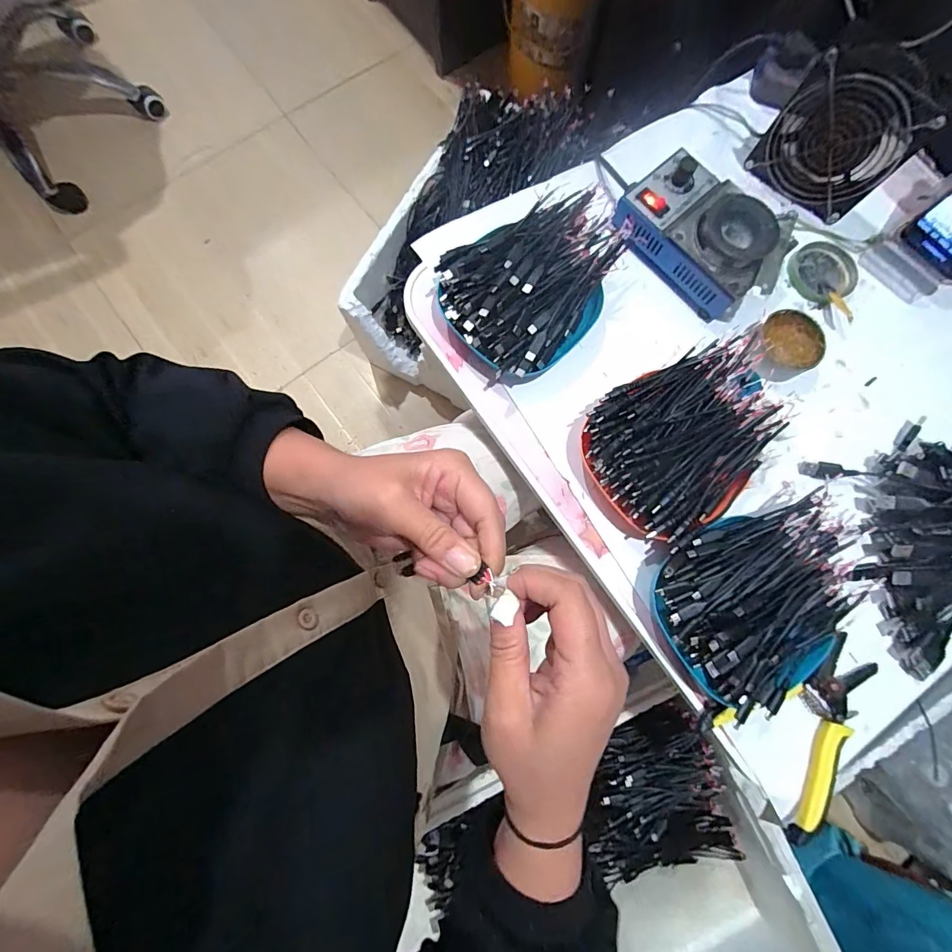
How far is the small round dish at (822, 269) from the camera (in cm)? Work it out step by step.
Edges: (786, 273), (858, 273)
Real size across the view ≈ 7.6 cm
Size in the image = 858 − 786 = 72 px
Focal length ≈ 430 px
Depth = focal length × real size ÷ size in the image = 430 × 7.6 ÷ 72 = 45.4 cm
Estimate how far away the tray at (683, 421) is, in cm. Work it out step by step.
Edges: (598, 492), (782, 404)
Real size across the view ≈ 18.1 cm
Size in the image = √((782 − 598)² + (492 − 404)²) = 204 px
Depth = focal length × real size ÷ size in the image = 430 × 18.1 ÷ 204 = 38.2 cm
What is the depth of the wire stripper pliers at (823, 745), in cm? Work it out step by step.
Edges: (843, 632), (803, 832)
Real size across the view ≈ 17.4 cm
Size in the image = √((843 − 803)² + (832 − 632)²) = 204 px
Depth = focal length × real size ÷ size in the image = 430 × 17.4 ÷ 204 = 36.7 cm
